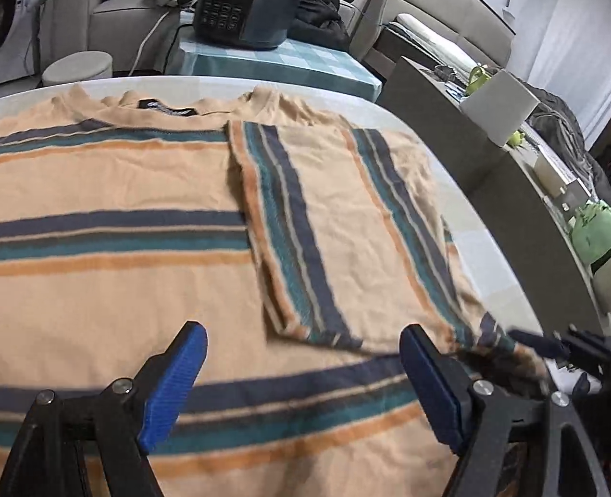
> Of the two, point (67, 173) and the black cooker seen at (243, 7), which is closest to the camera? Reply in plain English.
That's point (67, 173).
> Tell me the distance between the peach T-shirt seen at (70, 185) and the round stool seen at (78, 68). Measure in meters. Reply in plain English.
About 1.15 meters.
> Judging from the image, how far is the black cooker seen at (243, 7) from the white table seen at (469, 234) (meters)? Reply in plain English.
0.75 meters or so.
